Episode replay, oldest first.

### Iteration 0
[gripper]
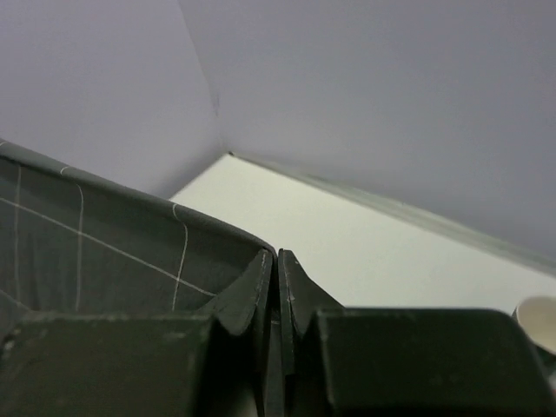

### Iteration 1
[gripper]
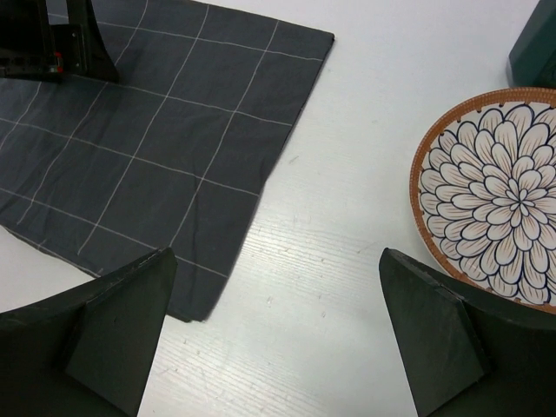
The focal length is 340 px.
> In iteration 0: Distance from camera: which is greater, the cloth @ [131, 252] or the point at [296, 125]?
The point at [296, 125].
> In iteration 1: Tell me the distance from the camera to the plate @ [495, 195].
31.3 cm.
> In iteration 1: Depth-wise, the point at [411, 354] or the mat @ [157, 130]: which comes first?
Closer: the point at [411, 354]
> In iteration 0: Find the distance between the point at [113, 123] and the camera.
The depth is 79.7 cm.
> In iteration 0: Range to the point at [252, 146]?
Roughly 101.0 cm.
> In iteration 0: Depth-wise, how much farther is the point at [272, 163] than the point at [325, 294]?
81.4 cm behind.
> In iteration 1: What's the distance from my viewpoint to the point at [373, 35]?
39.6 cm or so.
